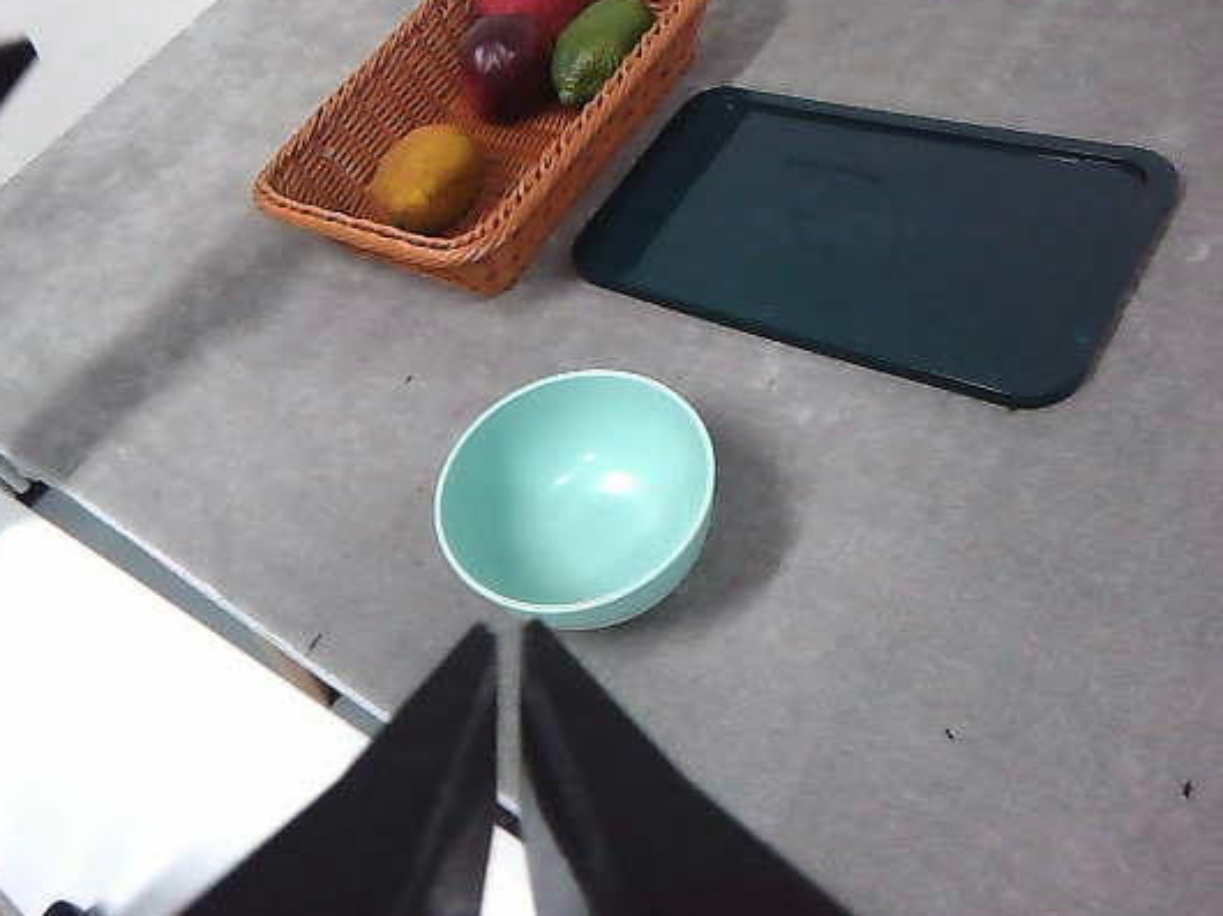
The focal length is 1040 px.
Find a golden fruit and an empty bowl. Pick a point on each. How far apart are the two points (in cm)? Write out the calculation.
Golden fruit: at (428, 178), depth ≈ 59.4 cm
Empty bowl: at (578, 499), depth ≈ 48.0 cm
Gap in the image plane ≈ 19.0 cm
Depth gap = 59.4 − 48.0 = 11.4 cm
Total distance = √(gap in the image plane² + depth gap²) = √(19.0² + 11.4²) = 22.2 cm
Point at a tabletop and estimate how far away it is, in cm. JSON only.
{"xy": [947, 550], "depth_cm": 42.1}
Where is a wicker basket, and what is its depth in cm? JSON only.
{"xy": [349, 174], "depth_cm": 67.0}
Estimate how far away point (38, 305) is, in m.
0.733
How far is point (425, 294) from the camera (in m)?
0.615
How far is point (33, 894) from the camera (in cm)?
45.3
